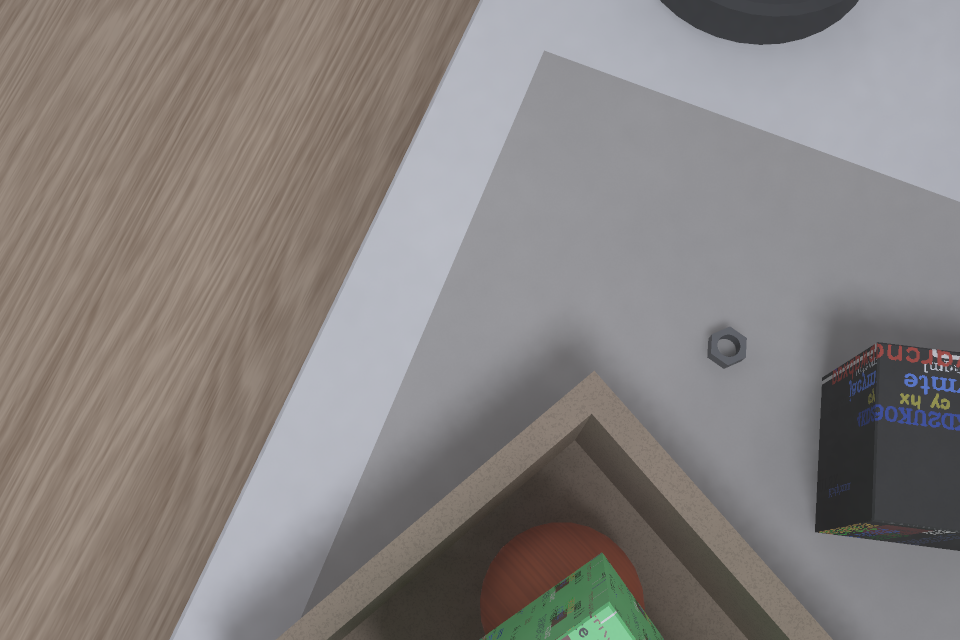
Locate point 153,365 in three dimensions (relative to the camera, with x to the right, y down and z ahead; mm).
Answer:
(-388, 54, 1270)

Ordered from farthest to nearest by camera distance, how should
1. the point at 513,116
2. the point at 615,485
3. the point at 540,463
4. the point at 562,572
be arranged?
the point at 513,116, the point at 615,485, the point at 540,463, the point at 562,572

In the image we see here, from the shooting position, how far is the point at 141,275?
1298 mm

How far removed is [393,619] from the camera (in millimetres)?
466

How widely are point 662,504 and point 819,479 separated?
0.10 metres

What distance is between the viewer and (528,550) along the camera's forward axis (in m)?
0.42

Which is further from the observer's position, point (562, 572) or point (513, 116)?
point (513, 116)

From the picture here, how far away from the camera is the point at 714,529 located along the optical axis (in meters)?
0.41

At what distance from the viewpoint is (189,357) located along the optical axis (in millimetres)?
1273

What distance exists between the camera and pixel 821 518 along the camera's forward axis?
1.546 ft

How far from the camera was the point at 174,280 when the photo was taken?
1297 millimetres

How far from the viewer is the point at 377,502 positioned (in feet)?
1.58

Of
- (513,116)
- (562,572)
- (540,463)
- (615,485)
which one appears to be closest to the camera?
(562,572)

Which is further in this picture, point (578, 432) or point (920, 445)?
point (578, 432)

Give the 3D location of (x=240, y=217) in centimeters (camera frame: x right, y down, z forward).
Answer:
(-29.5, -12.6, 131.8)

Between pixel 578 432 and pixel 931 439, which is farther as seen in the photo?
pixel 578 432

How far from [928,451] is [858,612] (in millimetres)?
95

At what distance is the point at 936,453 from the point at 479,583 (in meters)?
0.20

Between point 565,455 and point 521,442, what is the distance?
76 mm

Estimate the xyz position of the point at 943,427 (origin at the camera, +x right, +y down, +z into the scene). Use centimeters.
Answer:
(18.2, 4.2, 41.8)

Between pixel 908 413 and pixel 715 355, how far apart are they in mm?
95

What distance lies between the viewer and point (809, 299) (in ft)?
1.66

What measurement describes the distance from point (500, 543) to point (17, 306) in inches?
39.30
